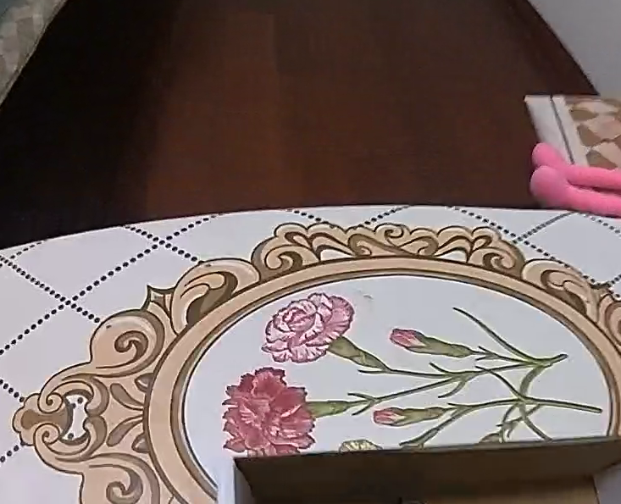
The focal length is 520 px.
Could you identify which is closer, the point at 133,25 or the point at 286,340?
the point at 286,340

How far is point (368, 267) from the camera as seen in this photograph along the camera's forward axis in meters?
0.288

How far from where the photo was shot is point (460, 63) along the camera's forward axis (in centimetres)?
126.4

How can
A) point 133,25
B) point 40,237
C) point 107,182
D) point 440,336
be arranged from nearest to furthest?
point 440,336 < point 40,237 < point 107,182 < point 133,25

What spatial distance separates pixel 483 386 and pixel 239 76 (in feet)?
3.527

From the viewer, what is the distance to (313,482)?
0.595ft

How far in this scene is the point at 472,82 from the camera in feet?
3.973

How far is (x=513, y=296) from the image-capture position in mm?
281

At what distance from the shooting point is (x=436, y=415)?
0.775 feet

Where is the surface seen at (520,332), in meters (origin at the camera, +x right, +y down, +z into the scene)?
(0.114, 0.042, 0.266)

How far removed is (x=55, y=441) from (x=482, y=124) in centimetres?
108.7

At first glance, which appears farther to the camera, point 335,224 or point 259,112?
point 259,112

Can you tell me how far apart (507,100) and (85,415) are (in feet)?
3.924

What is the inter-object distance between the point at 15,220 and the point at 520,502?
3.295ft

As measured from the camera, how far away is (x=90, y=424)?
232 mm

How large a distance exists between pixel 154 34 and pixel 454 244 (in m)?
1.285

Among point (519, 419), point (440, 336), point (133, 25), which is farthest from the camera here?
point (133, 25)

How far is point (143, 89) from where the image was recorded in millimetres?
1142

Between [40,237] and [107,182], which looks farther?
[107,182]

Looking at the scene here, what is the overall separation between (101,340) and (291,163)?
76.8 cm

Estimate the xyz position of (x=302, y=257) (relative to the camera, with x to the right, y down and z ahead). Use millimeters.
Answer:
(-4, 3, 291)

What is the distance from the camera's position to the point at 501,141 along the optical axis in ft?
3.553

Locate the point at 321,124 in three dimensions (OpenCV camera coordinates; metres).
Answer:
(0.013, -0.268, 1.071)
